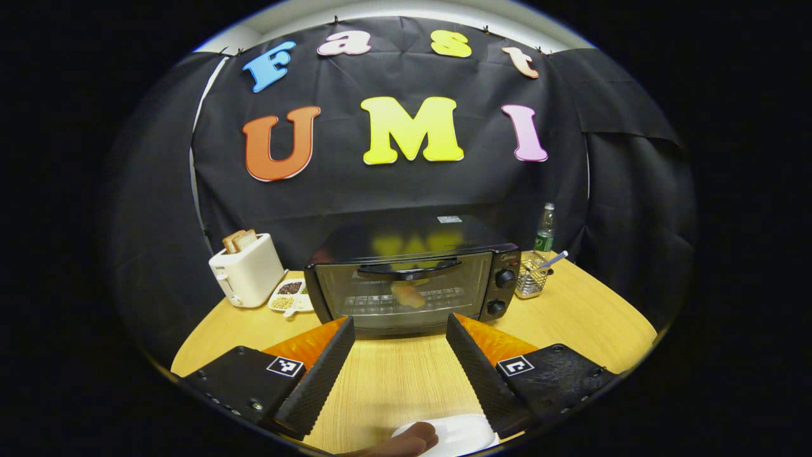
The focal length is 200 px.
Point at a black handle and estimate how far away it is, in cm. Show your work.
Location: (376, 271)
Edges: (358, 275), (453, 267)
Size in pixels = sqrt((453 - 358)^2 + (275 - 267)^2) = 95 px
Actual size ≈ 11.7 cm
Depth = focal length * actual size / size in pixels = 200 * 11.7 / 95 = 24.6 cm
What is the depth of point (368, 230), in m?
0.399
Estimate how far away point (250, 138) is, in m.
0.480
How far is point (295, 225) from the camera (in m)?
0.598
